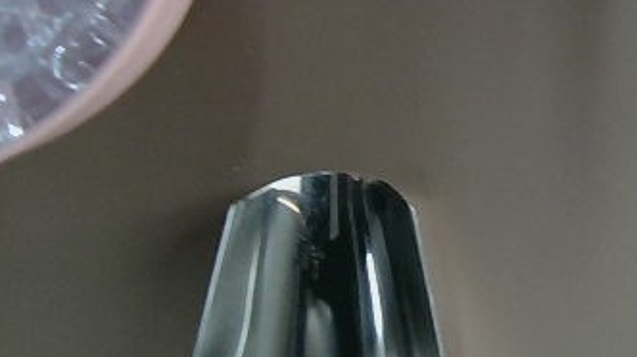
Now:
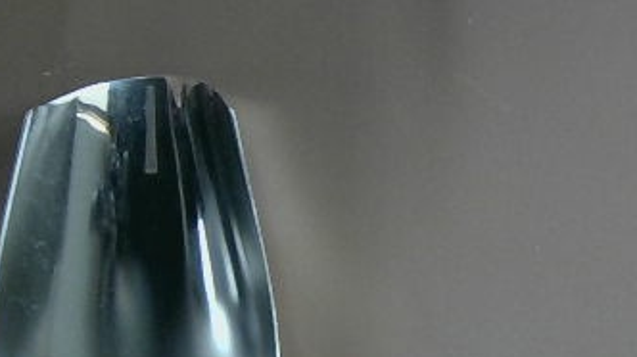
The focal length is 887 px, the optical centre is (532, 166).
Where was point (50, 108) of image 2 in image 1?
[247, 201]
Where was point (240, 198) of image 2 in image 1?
[416, 284]
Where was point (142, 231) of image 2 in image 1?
[325, 313]
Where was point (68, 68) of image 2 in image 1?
[255, 164]
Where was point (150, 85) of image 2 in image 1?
[334, 180]
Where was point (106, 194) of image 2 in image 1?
[294, 278]
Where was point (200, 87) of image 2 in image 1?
[380, 184]
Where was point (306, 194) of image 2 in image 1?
[462, 280]
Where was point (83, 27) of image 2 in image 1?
[270, 127]
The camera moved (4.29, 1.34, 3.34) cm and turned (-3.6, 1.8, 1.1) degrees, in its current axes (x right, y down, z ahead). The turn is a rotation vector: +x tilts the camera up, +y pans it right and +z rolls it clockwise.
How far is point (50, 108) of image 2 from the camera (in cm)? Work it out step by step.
In image 1: (247, 201)
Lens distortion: small
Corrected for the turn = (247, 201) rotated by (3.6, -1.8, -1.1) degrees = (216, 151)
Disparity in x = 216 - 50 = 166 px
Pixels from centre = 216 - 532 = -316 px
Depth = (focal length * move right - pixels from centre * move ahead) / disparity = (887 * 4.29 - (-316) * 3.34) / 166 = (3805.23 - (-1055.44)) / 166 = 4860.67 / 166 = 29.3 cm
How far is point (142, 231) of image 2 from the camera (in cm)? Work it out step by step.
In image 1: (325, 313)
Lens distortion: small
Corrected for the turn = (325, 313) rotated by (3.6, -1.8, -1.1) degrees = (300, 261)
Disparity in x = 300 - 142 = 158 px
Pixels from centre = 300 - 532 = -232 px
Depth = (focal length * move right - pixels from centre * move ahead) / disparity = (887 * 4.29 - (-232) * 3.34) / 158 = (3805.23 - (-774.88)) / 158 = 4580.11 / 158 = 29.0 cm
